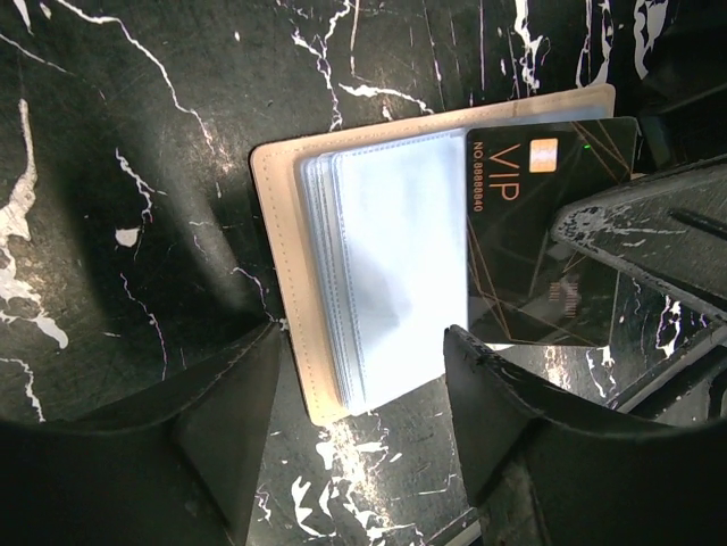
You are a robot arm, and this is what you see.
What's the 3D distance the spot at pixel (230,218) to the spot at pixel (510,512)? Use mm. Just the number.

106

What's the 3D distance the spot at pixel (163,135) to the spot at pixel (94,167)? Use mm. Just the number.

19

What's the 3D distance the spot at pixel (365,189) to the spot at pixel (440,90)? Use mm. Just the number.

48

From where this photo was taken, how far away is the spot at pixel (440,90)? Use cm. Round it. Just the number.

16

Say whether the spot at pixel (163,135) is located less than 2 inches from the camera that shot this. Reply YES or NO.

NO.

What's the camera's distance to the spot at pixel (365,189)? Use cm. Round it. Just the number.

14

